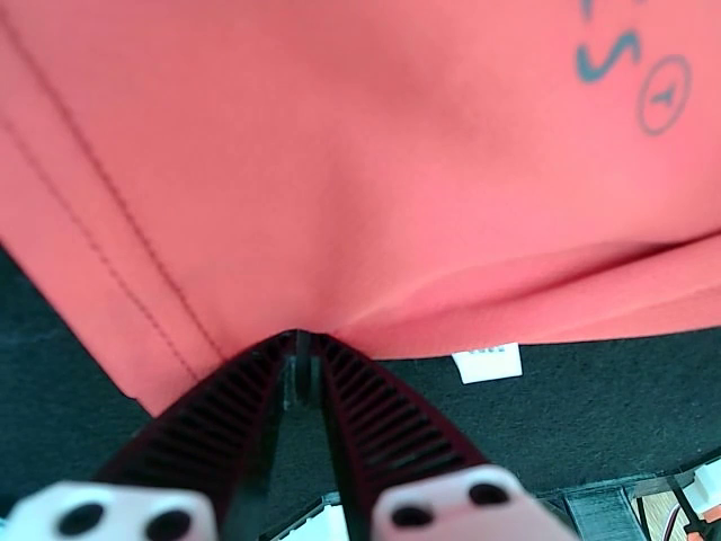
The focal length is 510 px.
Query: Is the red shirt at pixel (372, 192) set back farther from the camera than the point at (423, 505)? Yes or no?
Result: Yes
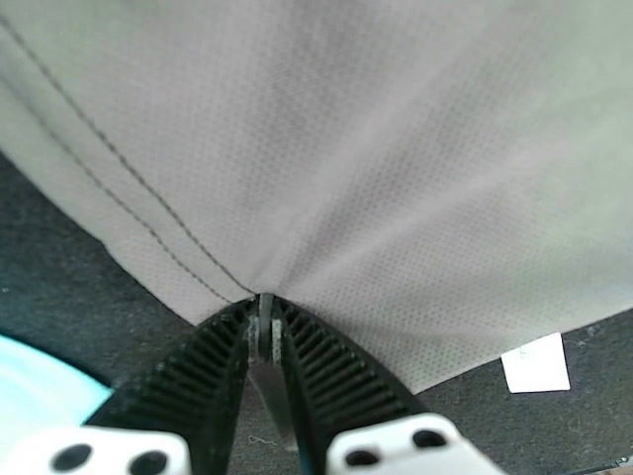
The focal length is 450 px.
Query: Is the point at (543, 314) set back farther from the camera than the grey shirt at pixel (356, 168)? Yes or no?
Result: Yes
